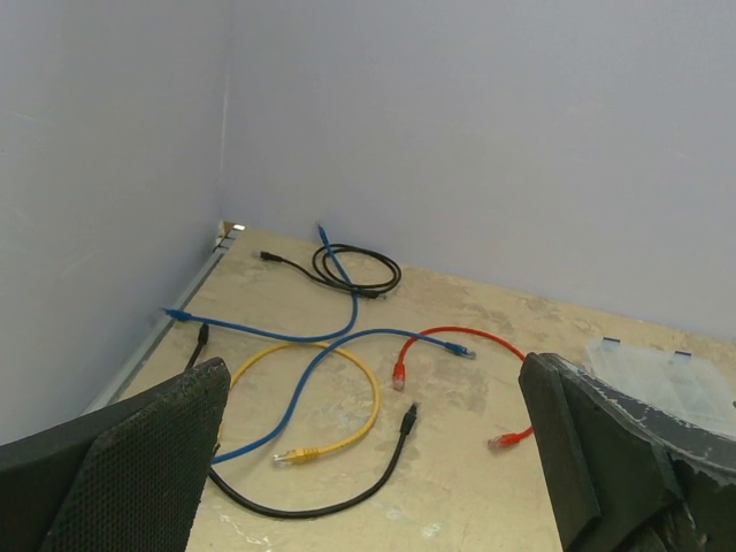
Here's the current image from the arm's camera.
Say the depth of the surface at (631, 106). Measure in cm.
approximately 65.1 cm
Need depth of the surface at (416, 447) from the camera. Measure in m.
approximately 0.524 m
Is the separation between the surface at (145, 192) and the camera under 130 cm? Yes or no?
yes
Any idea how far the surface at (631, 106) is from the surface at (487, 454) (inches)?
approximately 19.9 in
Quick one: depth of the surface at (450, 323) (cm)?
approximately 71.1 cm
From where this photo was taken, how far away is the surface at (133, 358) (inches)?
approximately 22.4 in
